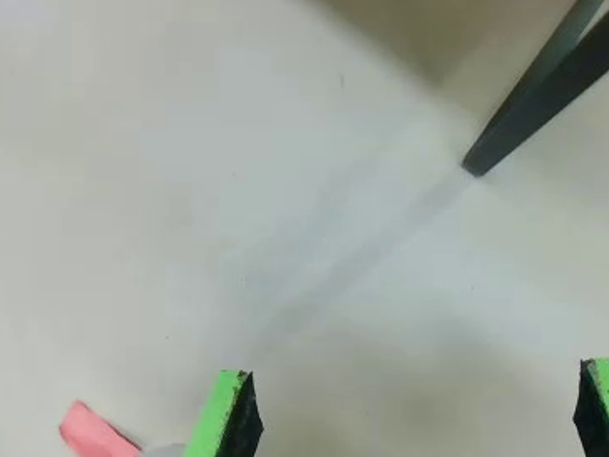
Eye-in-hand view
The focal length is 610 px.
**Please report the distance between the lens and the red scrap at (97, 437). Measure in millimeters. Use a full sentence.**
The camera sees the red scrap at (97, 437) at a depth of 250 mm.

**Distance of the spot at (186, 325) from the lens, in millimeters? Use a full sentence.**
Relative to the camera, the spot at (186, 325) sits at a depth of 255 mm.

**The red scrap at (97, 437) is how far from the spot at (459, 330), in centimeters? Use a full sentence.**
The distance separating the spot at (459, 330) and the red scrap at (97, 437) is roughly 16.8 cm.

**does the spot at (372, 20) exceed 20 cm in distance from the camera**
yes

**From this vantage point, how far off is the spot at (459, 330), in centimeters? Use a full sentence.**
From where the picture was taken, the spot at (459, 330) is about 25.2 cm away.

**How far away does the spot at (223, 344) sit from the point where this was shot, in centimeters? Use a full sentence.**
In camera coordinates, the spot at (223, 344) has a depth of 25.3 cm.

